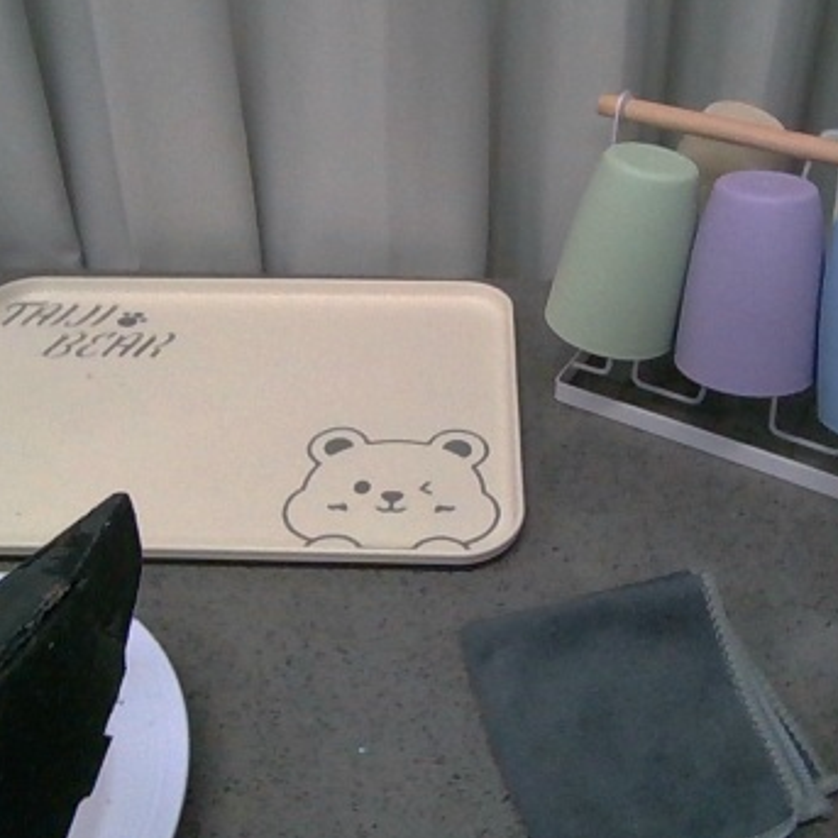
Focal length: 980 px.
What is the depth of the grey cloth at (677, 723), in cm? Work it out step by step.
Real size: about 12.1 cm
Edge pixels: (499, 767), (777, 700)
Size in pixels = sqrt((777 - 499)^2 + (767 - 700)^2) = 286 px
Depth = focal length * real size / size in pixels = 980 * 12.1 / 286 = 41.5 cm
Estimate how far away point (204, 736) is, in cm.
40.7
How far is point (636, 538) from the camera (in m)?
0.508
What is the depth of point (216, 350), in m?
0.665
